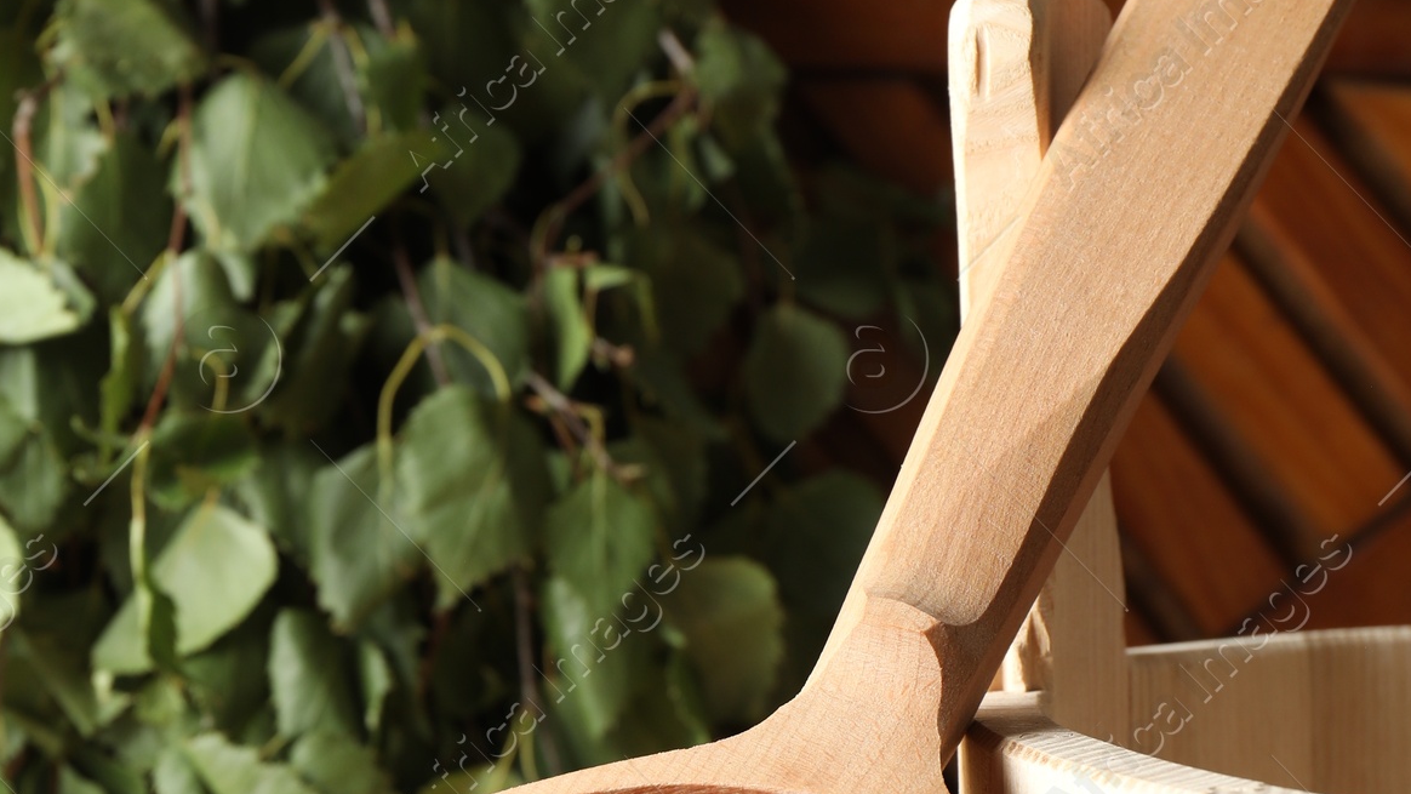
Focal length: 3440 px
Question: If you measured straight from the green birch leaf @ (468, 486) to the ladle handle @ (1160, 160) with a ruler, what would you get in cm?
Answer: 18.7 cm

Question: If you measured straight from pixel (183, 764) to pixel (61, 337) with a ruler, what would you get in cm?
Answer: 8.9 cm

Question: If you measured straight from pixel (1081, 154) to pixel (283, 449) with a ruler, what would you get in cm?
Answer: 20.6 cm

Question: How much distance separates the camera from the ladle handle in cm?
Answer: 51.9 cm

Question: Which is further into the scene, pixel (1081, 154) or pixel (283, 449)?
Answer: Pixel (283, 449)

